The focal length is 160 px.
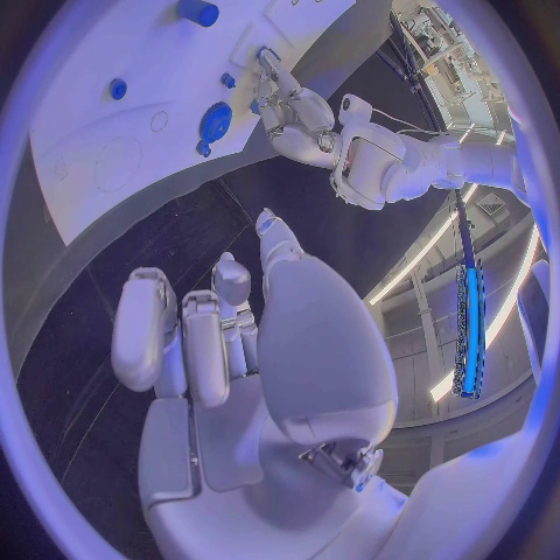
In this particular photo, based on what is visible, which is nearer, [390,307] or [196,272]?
[196,272]

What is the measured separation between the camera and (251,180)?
37.19 inches

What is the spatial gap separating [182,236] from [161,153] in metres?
0.591

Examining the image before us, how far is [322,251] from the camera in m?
1.101

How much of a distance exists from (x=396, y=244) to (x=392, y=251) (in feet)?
0.175

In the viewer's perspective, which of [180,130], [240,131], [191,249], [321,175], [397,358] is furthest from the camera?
[397,358]

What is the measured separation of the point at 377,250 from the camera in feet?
3.435

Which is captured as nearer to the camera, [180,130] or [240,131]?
[180,130]

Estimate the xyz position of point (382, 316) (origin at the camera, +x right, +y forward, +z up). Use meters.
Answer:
(2.213, 2.764, -0.613)

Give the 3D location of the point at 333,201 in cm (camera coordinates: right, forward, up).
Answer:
(39.2, 96.4, 42.1)

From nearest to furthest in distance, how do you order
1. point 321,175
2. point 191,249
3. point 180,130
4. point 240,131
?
1. point 180,130
2. point 240,131
3. point 191,249
4. point 321,175

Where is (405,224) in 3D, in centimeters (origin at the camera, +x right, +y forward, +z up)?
(101.3, 94.2, 34.2)

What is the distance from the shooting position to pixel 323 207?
0.986 meters

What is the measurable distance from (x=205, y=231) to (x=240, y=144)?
51.2 cm

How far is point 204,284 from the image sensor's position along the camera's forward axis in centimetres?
73.9

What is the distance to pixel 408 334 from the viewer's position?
7.086ft

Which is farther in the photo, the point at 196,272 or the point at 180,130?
the point at 196,272

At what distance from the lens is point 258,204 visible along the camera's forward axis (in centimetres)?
100.1

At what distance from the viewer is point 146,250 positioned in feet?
1.853

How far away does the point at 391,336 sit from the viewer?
94.98 inches

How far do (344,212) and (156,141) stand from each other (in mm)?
1081

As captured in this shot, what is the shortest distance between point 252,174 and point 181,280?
0.679 m

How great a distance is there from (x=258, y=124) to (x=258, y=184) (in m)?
0.674
